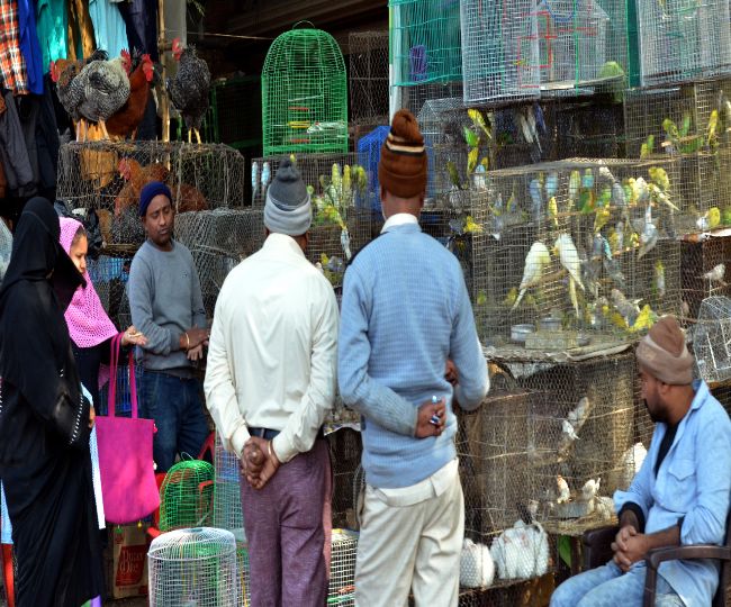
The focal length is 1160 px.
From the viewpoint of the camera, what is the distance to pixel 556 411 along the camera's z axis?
5.20 m

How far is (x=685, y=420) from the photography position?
382cm

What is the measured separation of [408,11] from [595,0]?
1222mm

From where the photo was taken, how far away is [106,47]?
30.0ft

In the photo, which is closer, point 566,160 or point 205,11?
point 566,160

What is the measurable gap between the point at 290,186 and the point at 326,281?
1.19ft

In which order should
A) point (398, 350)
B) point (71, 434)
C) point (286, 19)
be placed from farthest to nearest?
point (286, 19), point (71, 434), point (398, 350)

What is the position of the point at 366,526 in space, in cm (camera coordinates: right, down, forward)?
(0, 72, 375)

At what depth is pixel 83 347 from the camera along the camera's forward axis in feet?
19.5

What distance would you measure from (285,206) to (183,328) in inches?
92.7

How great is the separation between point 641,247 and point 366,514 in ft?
6.98

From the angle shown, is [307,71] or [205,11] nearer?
[307,71]

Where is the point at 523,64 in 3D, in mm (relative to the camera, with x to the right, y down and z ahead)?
(750, -1134, 5484)

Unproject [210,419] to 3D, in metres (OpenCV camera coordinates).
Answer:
(-0.93, 0.70, 6.99)

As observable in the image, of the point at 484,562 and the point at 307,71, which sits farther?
the point at 307,71

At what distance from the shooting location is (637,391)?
5305 millimetres

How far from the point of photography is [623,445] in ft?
17.4

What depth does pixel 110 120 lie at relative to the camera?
779 cm

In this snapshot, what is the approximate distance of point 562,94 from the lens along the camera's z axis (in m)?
5.60

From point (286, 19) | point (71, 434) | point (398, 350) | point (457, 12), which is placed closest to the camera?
point (398, 350)

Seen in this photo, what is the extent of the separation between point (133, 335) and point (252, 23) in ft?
17.5

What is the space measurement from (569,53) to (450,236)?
1.25 m

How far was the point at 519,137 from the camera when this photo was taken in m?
6.16
